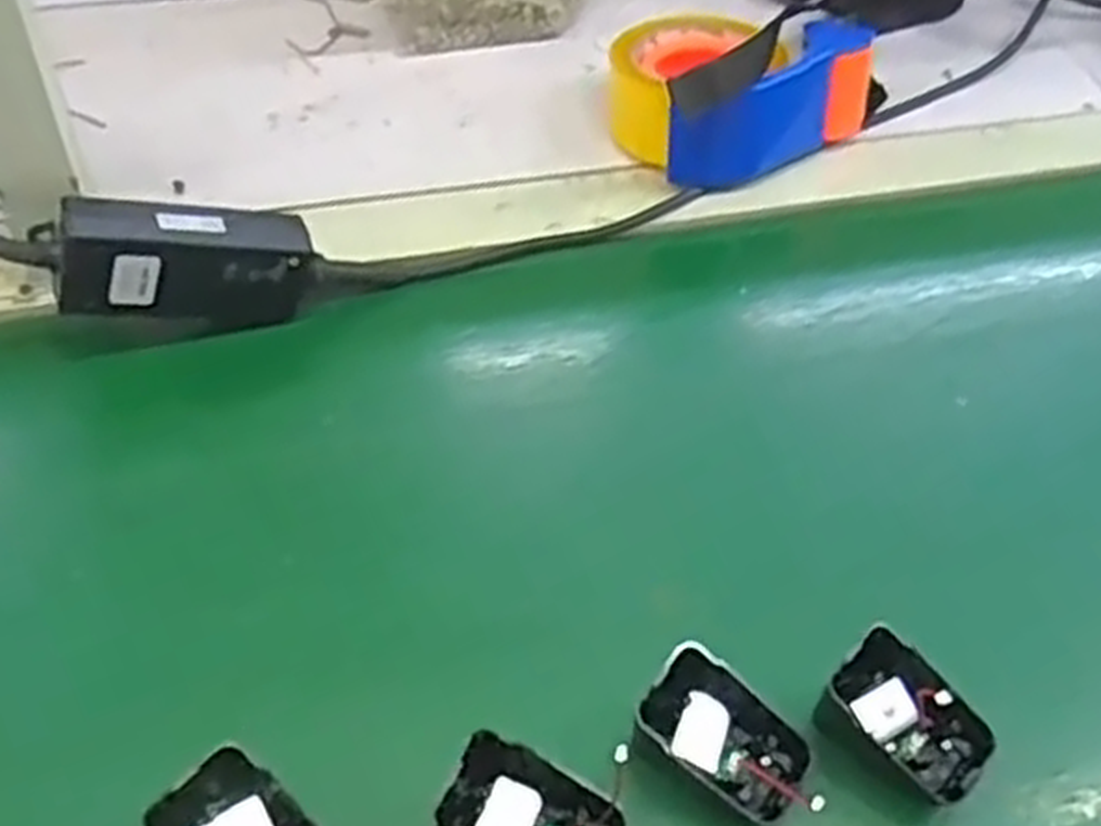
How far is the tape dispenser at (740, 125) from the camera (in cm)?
70.7
